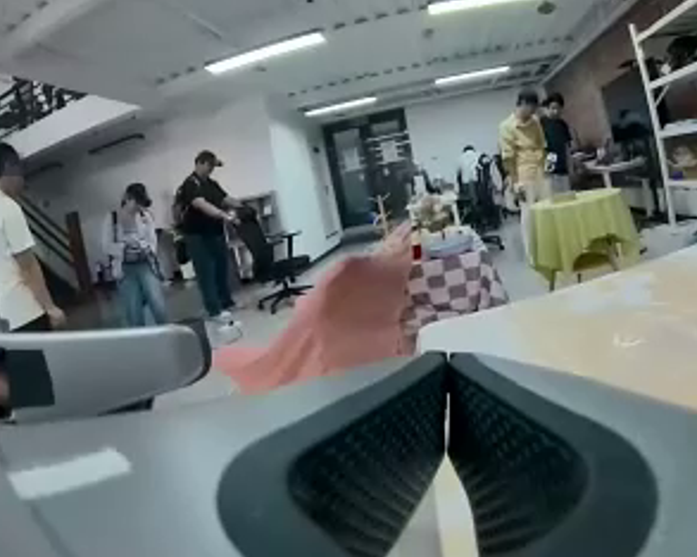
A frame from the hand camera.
Depth reading at the surface at (517, 65)? Give it in feet.
Answer:
It's about 13.5ft away.
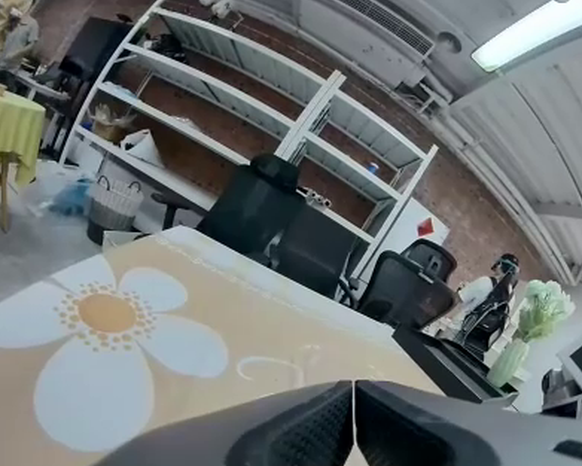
Depth reading at the surface at (322, 131)? Give it in feet.
Answer:
It's about 7.4ft away.
